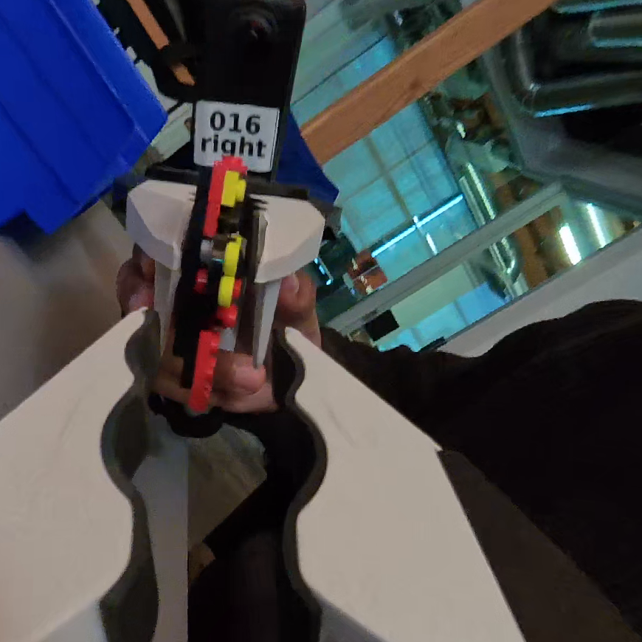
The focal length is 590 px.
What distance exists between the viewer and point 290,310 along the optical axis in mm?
278

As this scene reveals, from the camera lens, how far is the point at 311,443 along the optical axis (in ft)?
0.32

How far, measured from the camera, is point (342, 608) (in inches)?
2.64

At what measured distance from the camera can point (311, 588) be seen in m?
0.07

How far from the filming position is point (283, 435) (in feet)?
1.24

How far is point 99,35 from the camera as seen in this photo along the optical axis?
1.499ft

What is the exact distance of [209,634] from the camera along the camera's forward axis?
272mm

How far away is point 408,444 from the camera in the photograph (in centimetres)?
9.6
